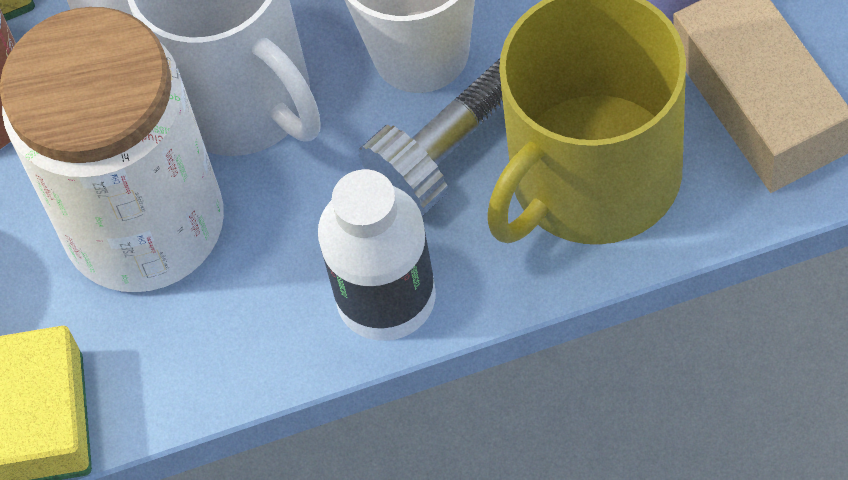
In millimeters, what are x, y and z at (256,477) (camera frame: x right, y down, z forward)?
(-147, 209, 1994)

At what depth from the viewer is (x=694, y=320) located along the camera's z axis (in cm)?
202.7

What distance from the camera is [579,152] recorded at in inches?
42.64

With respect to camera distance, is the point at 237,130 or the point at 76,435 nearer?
the point at 76,435

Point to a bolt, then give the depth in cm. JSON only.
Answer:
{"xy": [432, 142], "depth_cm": 116.5}

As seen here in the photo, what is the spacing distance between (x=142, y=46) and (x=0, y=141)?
0.582 ft

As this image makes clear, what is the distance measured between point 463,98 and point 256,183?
0.120m

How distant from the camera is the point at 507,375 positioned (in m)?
2.018

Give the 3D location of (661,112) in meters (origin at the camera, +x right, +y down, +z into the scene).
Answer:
(0.113, -0.061, 1.081)

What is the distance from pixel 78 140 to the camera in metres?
1.047

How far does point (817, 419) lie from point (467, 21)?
902mm

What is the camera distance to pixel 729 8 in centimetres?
117.8

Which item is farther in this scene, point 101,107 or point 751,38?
point 751,38

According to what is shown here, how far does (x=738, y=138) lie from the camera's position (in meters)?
1.178

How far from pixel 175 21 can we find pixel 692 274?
305mm

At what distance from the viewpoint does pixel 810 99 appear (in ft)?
3.768

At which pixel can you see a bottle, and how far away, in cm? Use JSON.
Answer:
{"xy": [377, 257], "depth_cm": 108.2}

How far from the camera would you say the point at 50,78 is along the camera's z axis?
1064 millimetres
